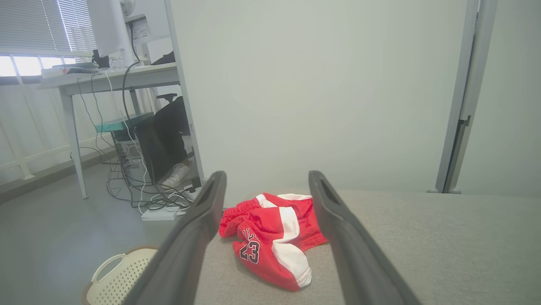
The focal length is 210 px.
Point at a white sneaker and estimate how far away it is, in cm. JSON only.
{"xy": [181, 170], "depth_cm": 166.2}
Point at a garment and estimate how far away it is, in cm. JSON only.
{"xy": [271, 220], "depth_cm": 35.7}
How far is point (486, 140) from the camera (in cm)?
65.1
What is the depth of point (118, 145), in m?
1.459
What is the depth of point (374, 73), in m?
0.675
